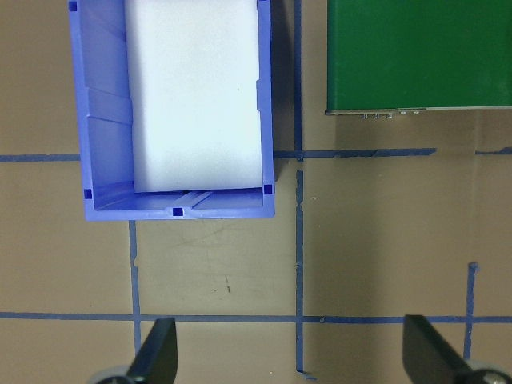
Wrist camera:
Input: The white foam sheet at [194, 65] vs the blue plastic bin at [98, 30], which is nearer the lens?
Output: The blue plastic bin.
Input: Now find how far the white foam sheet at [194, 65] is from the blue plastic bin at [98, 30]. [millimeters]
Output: Roughly 117 millimetres.
